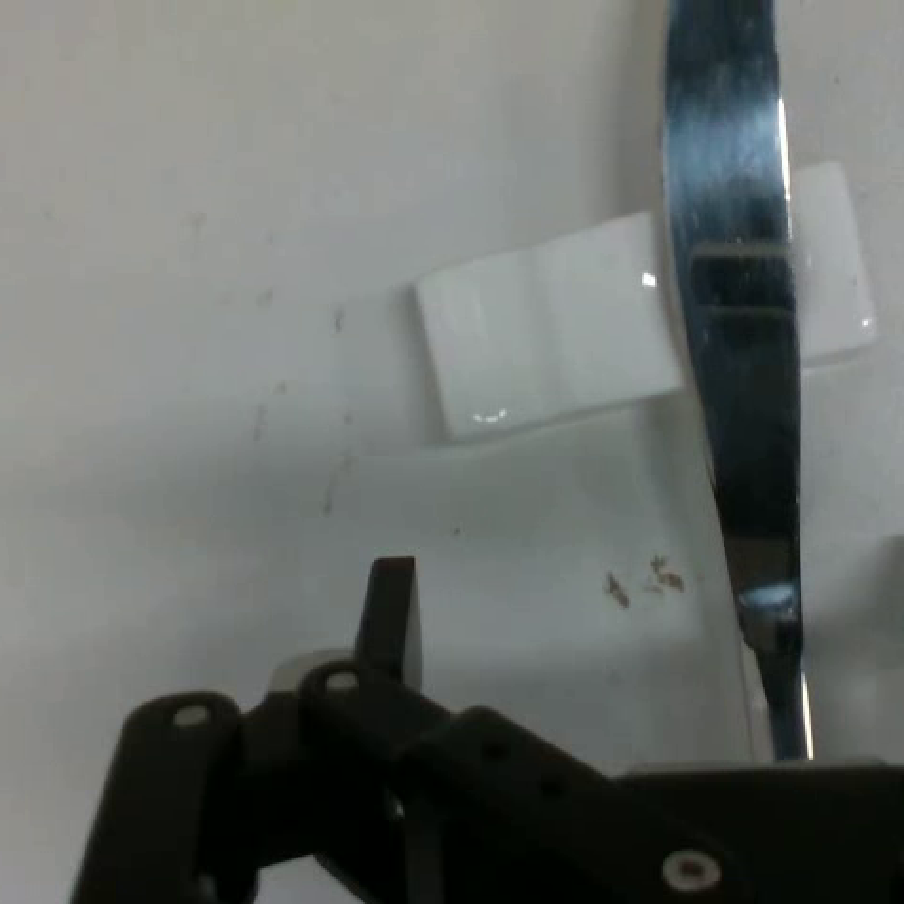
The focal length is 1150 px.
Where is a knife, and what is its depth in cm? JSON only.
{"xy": [734, 361], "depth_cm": 17.9}
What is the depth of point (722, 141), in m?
0.178
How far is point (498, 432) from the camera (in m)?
0.193
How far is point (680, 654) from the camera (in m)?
0.197
